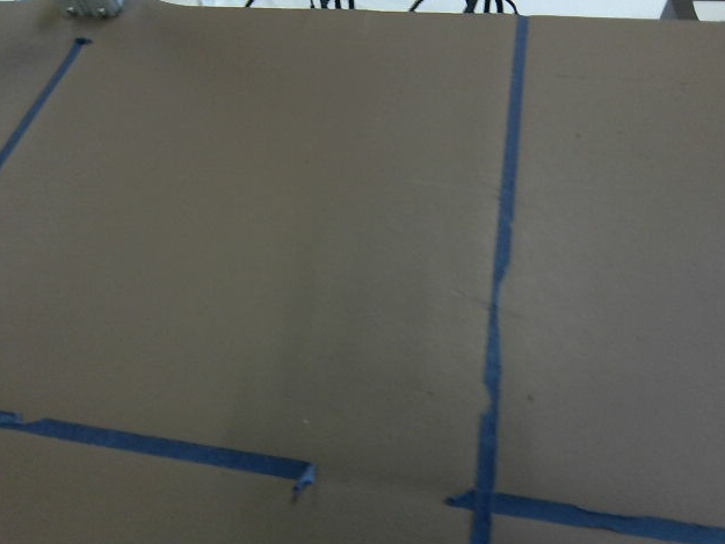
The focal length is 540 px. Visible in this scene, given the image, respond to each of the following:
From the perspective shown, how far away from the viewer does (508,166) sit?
38.3 cm

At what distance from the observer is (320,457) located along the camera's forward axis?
29.2cm

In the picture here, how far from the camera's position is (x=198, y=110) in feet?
1.446

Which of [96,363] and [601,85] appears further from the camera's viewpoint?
[601,85]

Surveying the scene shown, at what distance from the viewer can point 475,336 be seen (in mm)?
320

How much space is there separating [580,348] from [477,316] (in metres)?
0.061

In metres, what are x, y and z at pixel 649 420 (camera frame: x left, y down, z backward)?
(-0.154, 0.080, -0.287)

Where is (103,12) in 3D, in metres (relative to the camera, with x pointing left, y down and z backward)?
(0.244, -0.245, -0.504)

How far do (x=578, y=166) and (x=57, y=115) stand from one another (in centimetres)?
42.1

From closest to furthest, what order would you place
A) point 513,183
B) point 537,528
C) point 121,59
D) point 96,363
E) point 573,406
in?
point 537,528, point 573,406, point 96,363, point 513,183, point 121,59

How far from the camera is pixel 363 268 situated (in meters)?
0.350

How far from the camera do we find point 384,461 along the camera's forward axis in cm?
28.8

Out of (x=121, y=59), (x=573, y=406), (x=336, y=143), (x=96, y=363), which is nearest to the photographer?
(x=573, y=406)

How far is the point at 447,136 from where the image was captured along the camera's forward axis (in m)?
0.403

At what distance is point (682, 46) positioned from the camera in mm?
429

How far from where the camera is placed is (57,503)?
29.2 centimetres

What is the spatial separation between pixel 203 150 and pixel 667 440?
36.5 centimetres

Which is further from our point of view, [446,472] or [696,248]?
[696,248]

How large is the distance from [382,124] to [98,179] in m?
0.222

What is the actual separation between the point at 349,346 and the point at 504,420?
9.7 centimetres

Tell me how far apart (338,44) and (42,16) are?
30.3 centimetres

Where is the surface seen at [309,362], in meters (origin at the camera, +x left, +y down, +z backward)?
(0.032, 0.054, -0.321)

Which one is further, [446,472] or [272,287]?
[272,287]
